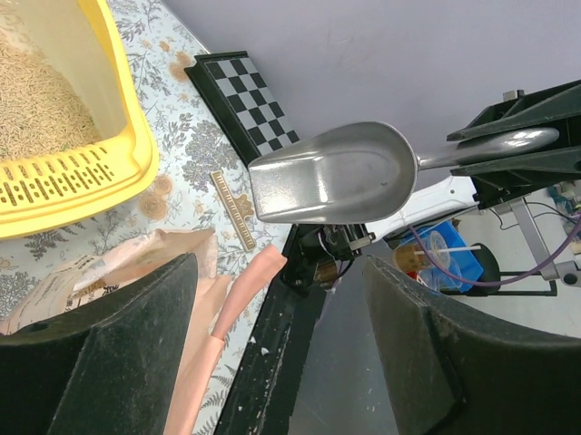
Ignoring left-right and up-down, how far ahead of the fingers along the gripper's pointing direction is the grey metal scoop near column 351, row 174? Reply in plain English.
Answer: The axial distance from the jaws to the grey metal scoop near column 351, row 174 is 122 millimeters.
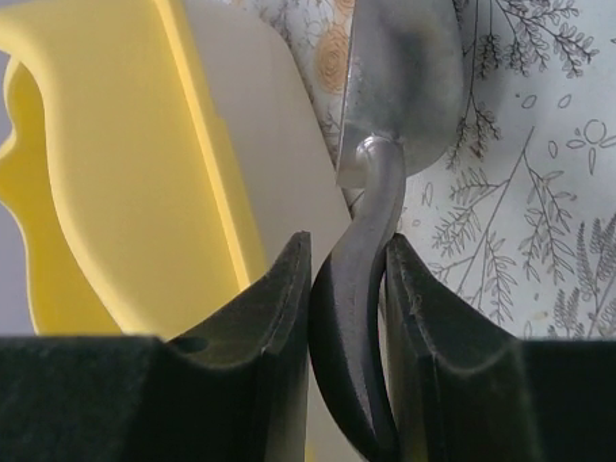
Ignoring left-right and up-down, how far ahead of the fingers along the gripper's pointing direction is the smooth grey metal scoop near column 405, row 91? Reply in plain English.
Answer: The axial distance from the jaws to the smooth grey metal scoop near column 405, row 91 is 52 millimeters.
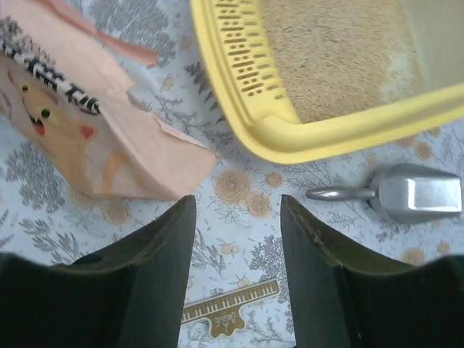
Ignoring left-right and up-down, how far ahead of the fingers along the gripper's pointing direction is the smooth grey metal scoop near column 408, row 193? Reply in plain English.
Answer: The axial distance from the jaws to the smooth grey metal scoop near column 408, row 193 is 160 millimeters.
